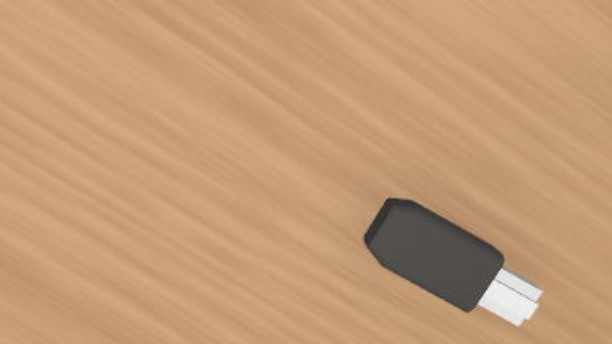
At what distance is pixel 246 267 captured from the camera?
20.9cm

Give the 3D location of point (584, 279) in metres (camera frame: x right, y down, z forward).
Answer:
(0.078, 0.030, 0.216)

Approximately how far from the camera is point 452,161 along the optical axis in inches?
8.12

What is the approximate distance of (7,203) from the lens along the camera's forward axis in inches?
7.88

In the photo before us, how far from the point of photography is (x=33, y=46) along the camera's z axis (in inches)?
7.56

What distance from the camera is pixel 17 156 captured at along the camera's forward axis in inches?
7.78

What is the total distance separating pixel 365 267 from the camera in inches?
8.31

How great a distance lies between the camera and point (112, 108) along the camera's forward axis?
0.197m

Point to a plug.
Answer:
[448,261]

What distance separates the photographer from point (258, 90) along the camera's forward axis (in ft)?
0.651

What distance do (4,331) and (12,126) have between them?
0.192ft

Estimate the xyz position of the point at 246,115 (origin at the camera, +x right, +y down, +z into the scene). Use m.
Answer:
(-0.016, -0.015, 0.200)
